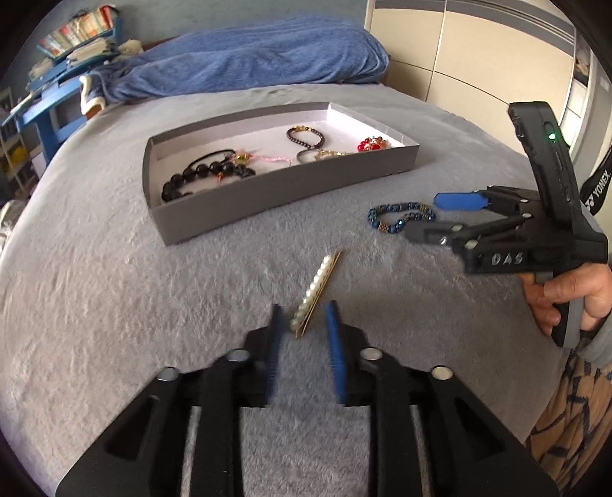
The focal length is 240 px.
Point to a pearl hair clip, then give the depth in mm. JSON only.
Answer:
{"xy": [316, 293], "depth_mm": 137}

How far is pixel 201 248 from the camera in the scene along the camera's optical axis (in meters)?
0.157

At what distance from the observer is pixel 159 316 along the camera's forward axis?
119 millimetres

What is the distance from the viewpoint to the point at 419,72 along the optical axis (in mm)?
1132

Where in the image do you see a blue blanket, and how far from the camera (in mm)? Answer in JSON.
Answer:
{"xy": [249, 61], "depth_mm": 691}

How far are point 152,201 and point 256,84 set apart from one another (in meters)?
0.867

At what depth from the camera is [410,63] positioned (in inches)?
45.20

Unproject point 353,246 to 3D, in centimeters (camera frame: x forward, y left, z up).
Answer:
(16.7, -3.4, 0.5)

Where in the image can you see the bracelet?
[400,218]

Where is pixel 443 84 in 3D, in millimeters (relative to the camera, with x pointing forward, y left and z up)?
(1024, -869, 1074)

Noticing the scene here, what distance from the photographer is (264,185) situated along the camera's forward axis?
0.168 meters

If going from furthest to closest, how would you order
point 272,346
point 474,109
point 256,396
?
point 474,109, point 272,346, point 256,396

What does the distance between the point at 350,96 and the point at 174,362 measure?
2.497ft

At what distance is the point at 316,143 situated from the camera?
289 mm

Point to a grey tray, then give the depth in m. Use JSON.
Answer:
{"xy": [268, 191], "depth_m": 0.174}

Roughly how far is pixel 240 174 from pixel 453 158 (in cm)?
34.7

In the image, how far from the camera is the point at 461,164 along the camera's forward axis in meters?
0.315

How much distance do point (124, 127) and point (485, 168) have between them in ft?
2.655

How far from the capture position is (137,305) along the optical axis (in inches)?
4.78

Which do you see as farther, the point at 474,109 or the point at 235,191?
the point at 474,109
